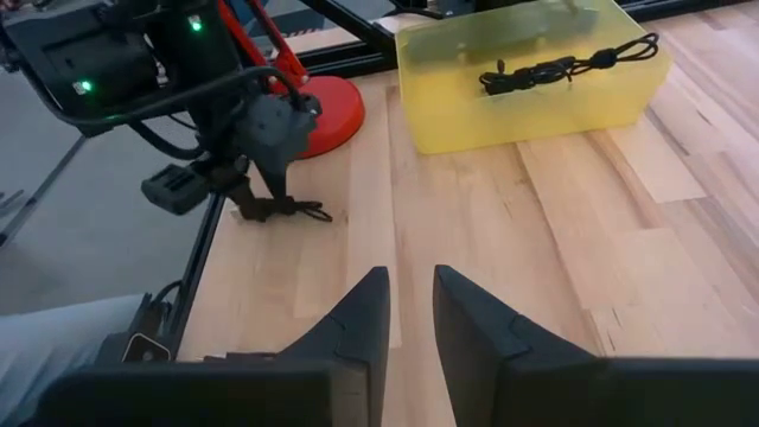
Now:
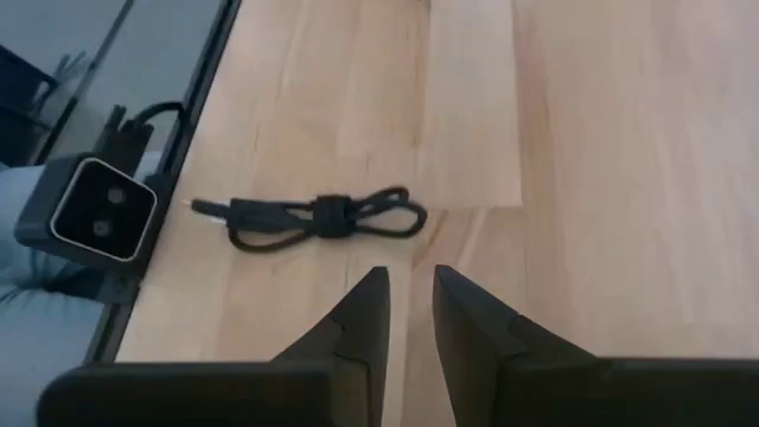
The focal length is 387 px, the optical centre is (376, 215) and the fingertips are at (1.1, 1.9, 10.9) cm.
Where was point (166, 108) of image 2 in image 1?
[172, 286]
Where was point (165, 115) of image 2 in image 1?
[172, 291]
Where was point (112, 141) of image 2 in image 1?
[144, 318]
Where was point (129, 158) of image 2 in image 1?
[153, 328]
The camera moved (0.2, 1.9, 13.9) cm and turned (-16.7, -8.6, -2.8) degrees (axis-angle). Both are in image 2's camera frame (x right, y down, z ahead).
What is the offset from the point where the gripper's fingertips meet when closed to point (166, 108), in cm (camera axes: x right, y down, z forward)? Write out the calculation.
In image 1: (172, 286)
Lens distortion: small
Corrected for the turn = (172, 286) rotated by (16.7, 8.6, 2.8) degrees = (242, 163)
Parallax in x = 242 - 166 = 76 px
Pixels from centre = 242 - 376 = -134 px
Depth = (focal length · move right - pixels from centre · move ahead) / parallax = (387 · 0.2 - (-134) · 13.9) / 76 = (77.4 - (-1862.6)) / 76 = 1940 / 76 = 25.5 cm
Right of the camera ≈ -13.9 cm
Down from the camera ≈ -7.2 cm
Offset = (right, down, depth) - fingertips = (-13.9, -7.2, 25.5) - (1.1, 1.9, 10.9) = (-15.0, -9.1, 14.6) cm
Would closing now pinch that exact spot? no
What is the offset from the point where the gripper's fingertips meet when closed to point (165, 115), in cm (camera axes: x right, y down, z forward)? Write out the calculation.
In image 1: (172, 291)
Lens distortion: small
Corrected for the turn = (172, 291) rotated by (16.7, 8.6, 2.8) degrees = (243, 168)
Parallax in x = 243 - 165 = 78 px
Pixels from centre = 243 - 376 = -133 px
Depth = (focal length · move right - pixels from centre · move ahead) / parallax = (387 · 0.2 - (-133) · 13.9) / 78 = (77.4 - (-1848.7)) / 78 = 1926.1 / 78 = 24.7 cm
Right of the camera ≈ -13.6 cm
Down from the camera ≈ -6.5 cm
Offset = (right, down, depth) - fingertips = (-13.6, -6.5, 24.7) - (1.1, 1.9, 10.9) = (-14.7, -8.4, 13.8) cm
Would closing now pinch that exact spot? no
